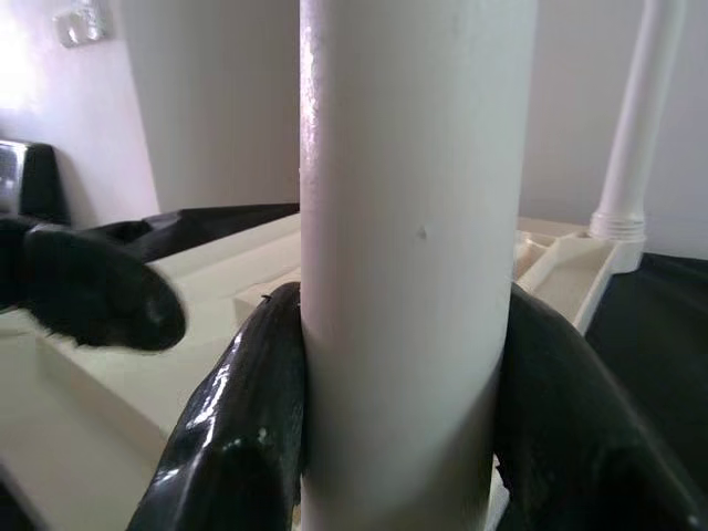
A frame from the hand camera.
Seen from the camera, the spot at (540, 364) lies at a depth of 6.4 centimeters.
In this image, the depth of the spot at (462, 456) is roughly 7.0 centimeters.
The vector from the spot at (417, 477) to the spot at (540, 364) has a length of 2.6 centimeters.
